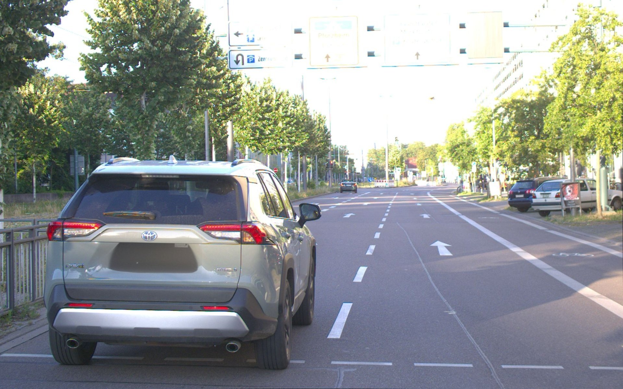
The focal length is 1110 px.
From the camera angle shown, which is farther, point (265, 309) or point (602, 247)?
point (602, 247)

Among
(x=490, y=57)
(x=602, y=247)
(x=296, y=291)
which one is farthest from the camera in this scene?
(x=490, y=57)

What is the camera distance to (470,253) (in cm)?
2405

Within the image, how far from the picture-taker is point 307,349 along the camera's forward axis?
34.3ft

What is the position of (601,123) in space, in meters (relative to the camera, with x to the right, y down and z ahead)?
(9.22, -2.08, 35.08)

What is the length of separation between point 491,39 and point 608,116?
549cm

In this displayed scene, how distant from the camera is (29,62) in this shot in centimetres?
1717

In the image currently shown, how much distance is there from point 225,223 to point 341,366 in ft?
8.01

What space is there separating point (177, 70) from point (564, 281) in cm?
1274

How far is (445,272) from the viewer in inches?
765

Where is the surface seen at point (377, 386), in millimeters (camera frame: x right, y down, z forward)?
(530, 1518, 8666)

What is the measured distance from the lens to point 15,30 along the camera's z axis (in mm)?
16803

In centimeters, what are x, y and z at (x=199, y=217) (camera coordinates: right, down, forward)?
(-91, 22, 916)

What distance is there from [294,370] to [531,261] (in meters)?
13.2

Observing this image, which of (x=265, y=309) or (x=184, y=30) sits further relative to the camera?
(x=184, y=30)

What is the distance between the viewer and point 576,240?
96.3ft

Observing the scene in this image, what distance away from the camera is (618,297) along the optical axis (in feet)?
50.3

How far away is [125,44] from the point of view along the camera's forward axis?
27.3 meters

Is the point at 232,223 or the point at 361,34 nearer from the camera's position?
the point at 232,223

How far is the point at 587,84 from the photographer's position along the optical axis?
36.4 metres

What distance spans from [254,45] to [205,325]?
33.6 m

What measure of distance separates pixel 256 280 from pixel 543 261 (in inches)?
587

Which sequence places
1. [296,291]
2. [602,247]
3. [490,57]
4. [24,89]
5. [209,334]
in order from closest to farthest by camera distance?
1. [209,334]
2. [296,291]
3. [24,89]
4. [602,247]
5. [490,57]
